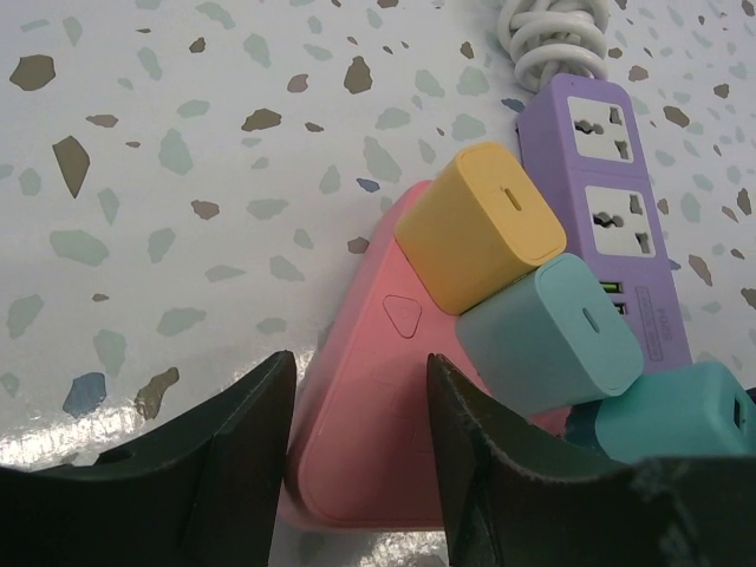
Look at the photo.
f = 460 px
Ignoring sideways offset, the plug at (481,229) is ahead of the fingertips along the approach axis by 24 mm.
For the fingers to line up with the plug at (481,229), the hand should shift 37 mm to the right.
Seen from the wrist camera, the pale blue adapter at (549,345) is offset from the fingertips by 56 mm to the right.
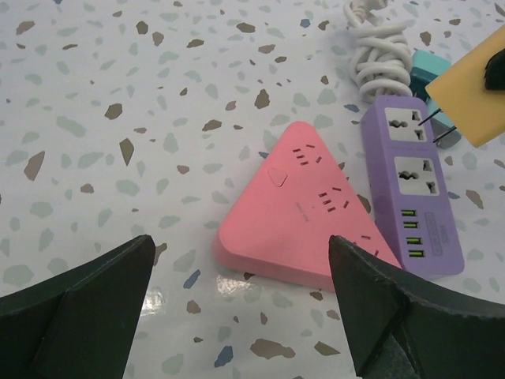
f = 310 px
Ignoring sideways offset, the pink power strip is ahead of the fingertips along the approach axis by 62 mm.
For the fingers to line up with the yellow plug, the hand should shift 115 mm to the right.
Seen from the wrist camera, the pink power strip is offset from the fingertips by 38 mm to the right.
